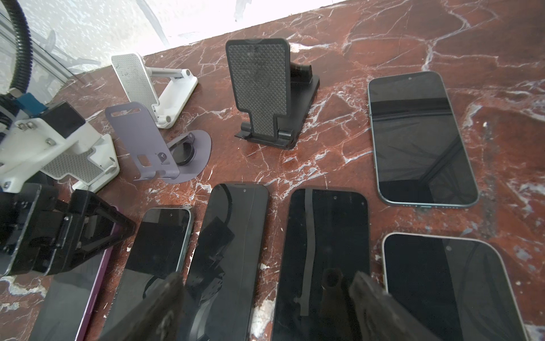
Starting from the current fingertip position, how should the arm move in the gripper frame to reach the phone at [423, 167]?
1. 145 mm to the right / 13 mm up / 94 mm forward
2. 145 mm to the left / 13 mm up / 94 mm forward
-> 1
what's the side-to-side gap from the fingers to the white stand at [165, 105]
1. 168 mm to the left
2. 168 mm to the right
-> 1
How far are the tips of the gripper jaws from the black stand at [275, 85]?
1. 157 mm
2. 296 mm
-> 1
How far is it, along the gripper's heading, from the fingertips to the white stand at [165, 105]?
1. 600 mm
2. 1262 mm
3. 285 mm
4. 135 mm
-> 3
